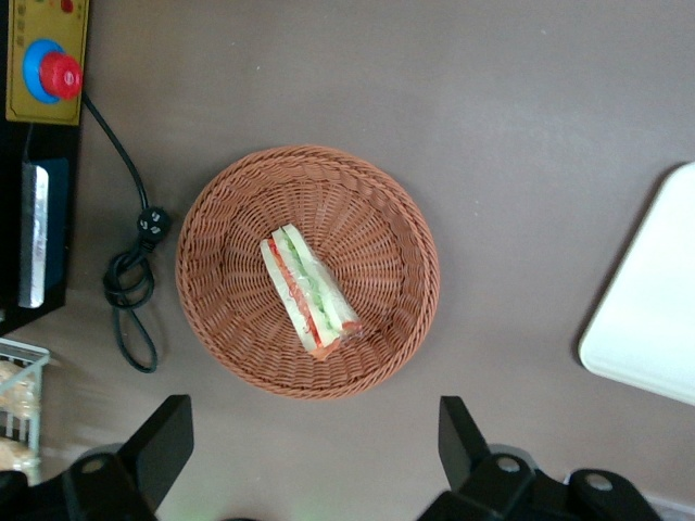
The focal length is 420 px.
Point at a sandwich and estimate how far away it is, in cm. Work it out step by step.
Pixel: (308, 289)
Edges: (283, 304), (330, 274)
Span in pixels = sqrt((330 - 283)^2 + (304 - 274)^2) = 56 px
Real span: about 5.8 cm
Distance = focal length * real span / span in pixels = 420 * 5.8 / 56 = 43.5 cm
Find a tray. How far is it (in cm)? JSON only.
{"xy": [653, 316], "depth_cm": 50.2}
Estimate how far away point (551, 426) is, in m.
0.556
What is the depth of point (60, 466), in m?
0.627
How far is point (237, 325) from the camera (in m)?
0.523
